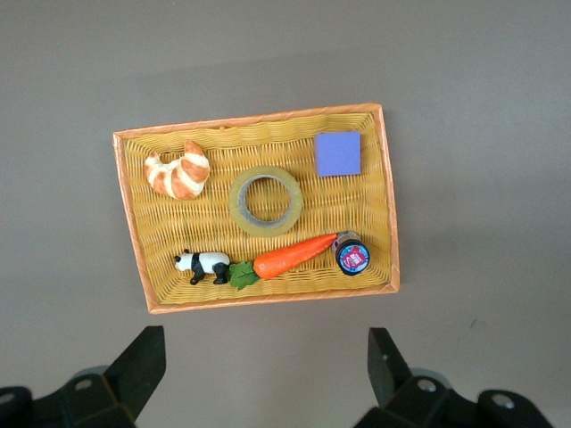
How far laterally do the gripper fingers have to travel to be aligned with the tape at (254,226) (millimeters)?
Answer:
left 42 millimeters
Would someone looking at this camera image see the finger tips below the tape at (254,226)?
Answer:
yes
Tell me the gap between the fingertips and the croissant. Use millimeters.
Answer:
405 millimeters
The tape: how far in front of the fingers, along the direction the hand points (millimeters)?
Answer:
372 millimeters
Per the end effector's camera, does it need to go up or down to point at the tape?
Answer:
up
